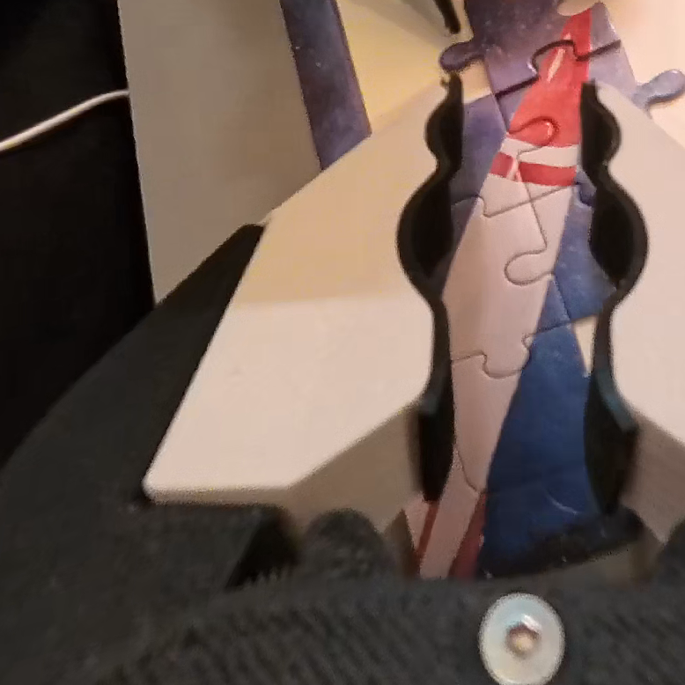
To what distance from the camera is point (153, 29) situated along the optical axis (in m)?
0.196

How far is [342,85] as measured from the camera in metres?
0.170

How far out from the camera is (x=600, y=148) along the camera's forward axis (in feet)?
0.363

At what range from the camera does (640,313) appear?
77mm

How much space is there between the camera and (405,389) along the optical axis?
77mm

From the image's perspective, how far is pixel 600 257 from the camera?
0.106m
